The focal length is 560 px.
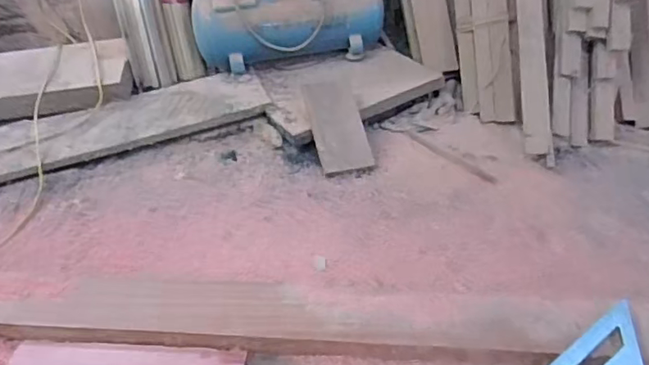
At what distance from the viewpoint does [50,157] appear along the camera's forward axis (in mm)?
1173

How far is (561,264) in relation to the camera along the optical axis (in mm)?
932

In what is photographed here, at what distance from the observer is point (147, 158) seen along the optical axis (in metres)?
1.20

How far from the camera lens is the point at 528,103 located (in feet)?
3.67

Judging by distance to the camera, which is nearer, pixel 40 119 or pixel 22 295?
pixel 22 295

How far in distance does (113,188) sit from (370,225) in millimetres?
534

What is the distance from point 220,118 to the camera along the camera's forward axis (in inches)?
50.09

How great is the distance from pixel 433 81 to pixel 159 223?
0.69 metres

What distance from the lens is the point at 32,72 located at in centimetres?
137.9

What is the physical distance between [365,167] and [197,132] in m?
0.39

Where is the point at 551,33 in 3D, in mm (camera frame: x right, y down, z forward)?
(456, -299, 1124)

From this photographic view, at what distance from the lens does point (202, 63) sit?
4.895 ft

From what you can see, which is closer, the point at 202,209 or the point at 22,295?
the point at 22,295

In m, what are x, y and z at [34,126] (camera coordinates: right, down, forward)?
(-0.647, -0.125, 1.247)

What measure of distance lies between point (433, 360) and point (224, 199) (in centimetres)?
50.8

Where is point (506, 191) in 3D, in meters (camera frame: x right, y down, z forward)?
(0.349, 0.018, 1.076)

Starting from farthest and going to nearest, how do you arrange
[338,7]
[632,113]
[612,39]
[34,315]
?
1. [338,7]
2. [632,113]
3. [612,39]
4. [34,315]

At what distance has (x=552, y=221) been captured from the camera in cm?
102.1

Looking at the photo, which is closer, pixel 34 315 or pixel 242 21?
pixel 34 315

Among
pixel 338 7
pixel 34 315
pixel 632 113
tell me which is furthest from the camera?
pixel 338 7

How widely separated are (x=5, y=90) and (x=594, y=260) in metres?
1.34

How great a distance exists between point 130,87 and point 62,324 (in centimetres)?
68.5

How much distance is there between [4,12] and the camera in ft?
5.63
